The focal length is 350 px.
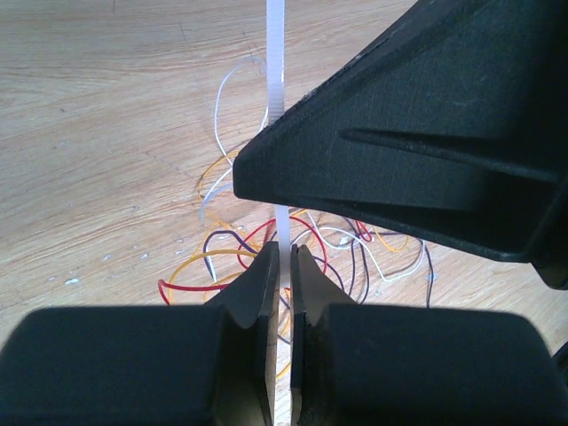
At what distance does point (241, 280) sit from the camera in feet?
0.33

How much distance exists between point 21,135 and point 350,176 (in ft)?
0.89

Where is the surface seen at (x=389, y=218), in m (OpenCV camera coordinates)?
(0.028, 0.001, 0.094)

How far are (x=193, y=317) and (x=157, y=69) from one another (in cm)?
31.4

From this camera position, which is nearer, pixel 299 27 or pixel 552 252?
pixel 552 252

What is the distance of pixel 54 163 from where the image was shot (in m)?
0.26

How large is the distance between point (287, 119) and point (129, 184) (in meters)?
0.22

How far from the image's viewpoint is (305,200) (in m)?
0.10

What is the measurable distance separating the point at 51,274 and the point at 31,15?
20.2 cm

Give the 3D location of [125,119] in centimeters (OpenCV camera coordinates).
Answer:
(-13.1, -7.8, 28.4)

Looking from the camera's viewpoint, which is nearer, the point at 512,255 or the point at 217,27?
the point at 512,255

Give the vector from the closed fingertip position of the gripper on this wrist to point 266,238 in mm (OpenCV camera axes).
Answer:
(-10, 4, 164)

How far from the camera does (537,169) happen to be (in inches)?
2.95

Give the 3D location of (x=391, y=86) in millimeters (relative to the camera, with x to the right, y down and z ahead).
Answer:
(25, -29, 79)

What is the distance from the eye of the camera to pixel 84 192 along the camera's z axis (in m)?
0.27

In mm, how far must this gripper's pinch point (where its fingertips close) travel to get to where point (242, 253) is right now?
157

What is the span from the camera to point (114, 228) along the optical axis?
0.27 metres

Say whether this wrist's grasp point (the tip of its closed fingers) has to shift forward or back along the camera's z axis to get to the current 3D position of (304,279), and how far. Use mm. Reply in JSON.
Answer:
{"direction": "back", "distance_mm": 50}

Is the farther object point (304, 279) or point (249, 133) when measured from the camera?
point (249, 133)

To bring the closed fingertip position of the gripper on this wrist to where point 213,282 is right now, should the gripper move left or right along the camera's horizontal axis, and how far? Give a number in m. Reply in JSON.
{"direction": "left", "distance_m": 0.053}

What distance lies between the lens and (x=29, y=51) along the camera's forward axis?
26.5 centimetres

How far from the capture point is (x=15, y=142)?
0.828ft

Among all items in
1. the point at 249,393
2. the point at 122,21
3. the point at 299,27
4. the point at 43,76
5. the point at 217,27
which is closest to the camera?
the point at 249,393

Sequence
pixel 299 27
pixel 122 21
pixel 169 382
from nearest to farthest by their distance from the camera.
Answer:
pixel 169 382
pixel 122 21
pixel 299 27

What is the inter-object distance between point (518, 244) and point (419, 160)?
32 mm

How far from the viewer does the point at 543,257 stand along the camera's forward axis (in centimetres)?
8.1

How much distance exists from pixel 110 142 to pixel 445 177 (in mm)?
265
